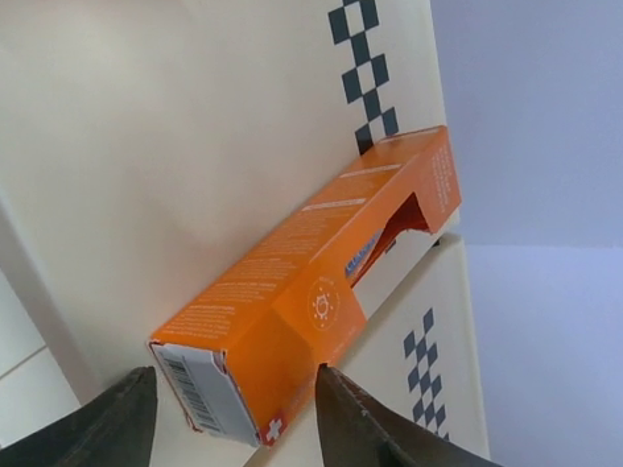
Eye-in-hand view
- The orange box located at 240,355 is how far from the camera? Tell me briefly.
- Around 13.6 cm.
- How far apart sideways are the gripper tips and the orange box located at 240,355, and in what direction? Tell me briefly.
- Roughly 0.2 cm right.
